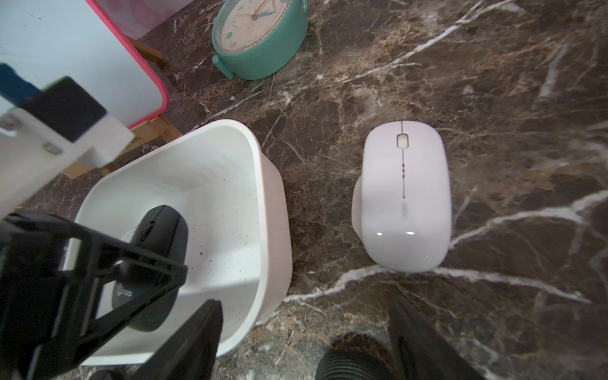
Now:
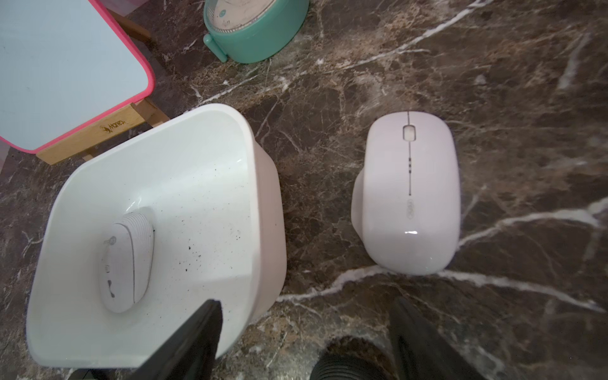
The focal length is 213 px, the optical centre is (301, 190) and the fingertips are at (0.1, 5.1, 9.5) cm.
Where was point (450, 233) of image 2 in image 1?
[443, 233]
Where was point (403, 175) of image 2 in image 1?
[397, 179]
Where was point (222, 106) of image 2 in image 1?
[231, 121]
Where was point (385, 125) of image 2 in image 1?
[380, 134]
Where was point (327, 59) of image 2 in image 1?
[326, 74]
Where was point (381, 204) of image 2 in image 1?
[378, 207]
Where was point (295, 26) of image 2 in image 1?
[296, 44]
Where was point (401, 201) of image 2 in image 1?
[396, 203]
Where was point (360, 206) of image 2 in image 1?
[360, 210]
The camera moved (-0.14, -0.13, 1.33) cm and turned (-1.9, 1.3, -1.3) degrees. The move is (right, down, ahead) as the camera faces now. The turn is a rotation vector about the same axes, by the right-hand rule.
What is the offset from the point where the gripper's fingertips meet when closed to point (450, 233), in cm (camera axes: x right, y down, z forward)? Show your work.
In image 1: (443, 233)
Lens distortion: small
With the camera's turn undone = (443, 233) rotated by (1.9, -1.3, 1.3) degrees = (434, 228)
Shift in x = 434 - 450 = -16 px
Pixels from centre = 434 - 301 = 133 px
Depth = (focal length * move right - pixels from centre * move ahead) / shift = (213 * (-0.14) - 133 * 1.33) / (-16) = (-29.82 - 176.89) / (-16) = -206.71 / (-16) = 12.9 cm
Right of the camera ≈ 9.0 cm
Down from the camera ≈ 2.4 cm
From the fingertips = (right, down, depth) - fingertips = (9.0, 2.4, 12.9) - (0.1, 5.1, 9.5) = (8.9, -2.7, 3.4) cm
Would closing now pinch that exact spot? no
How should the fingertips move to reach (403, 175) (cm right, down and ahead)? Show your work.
In image 1: (397, 179)
Lens distortion: small
With the camera's turn undone = (397, 179) rotated by (1.9, -1.3, 1.3) degrees = (392, 174)
Shift in x = 392 - 403 = -11 px
Pixels from centre = 392 - 301 = 91 px
Depth = (focal length * move right - pixels from centre * move ahead) / shift = (213 * (-0.14) - 91 * 1.33) / (-11) = (-29.82 - 121.03) / (-11) = -150.85 / (-11) = 13.7 cm
Right of the camera = (x - centre x) * depth / focal length = (403 - 301) * 13.7 / 213 = 6.6 cm
Down from the camera = (y - centre y) * depth / focal length = (175 - 190) * 13.7 / 213 = -1.0 cm
From the fingertips = (right, down, depth) - fingertips = (6.6, -1.0, 13.7) - (0.1, 5.1, 9.5) = (6.5, -6.1, 4.2) cm
Would closing now pinch that exact spot? no
